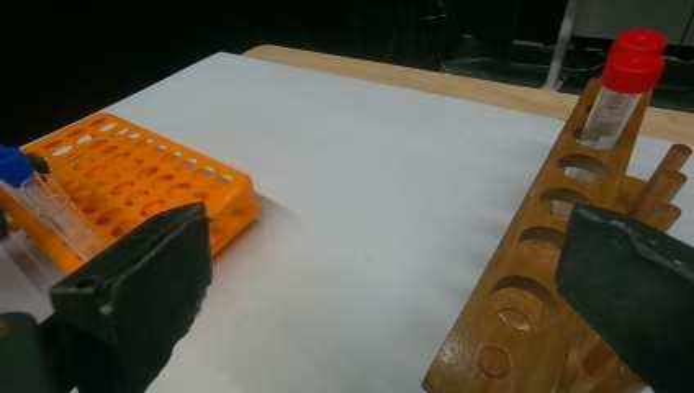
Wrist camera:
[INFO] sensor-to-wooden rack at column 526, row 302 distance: 5.3 inches
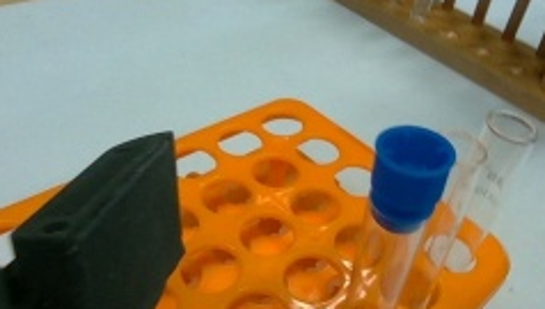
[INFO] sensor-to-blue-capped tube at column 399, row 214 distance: 4.0 inches
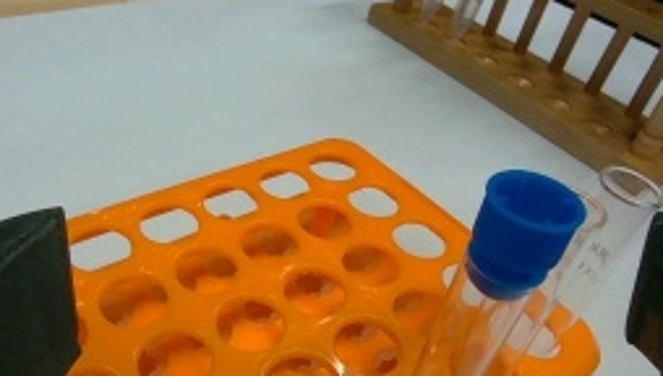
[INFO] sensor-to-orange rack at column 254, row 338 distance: 6.0 inches
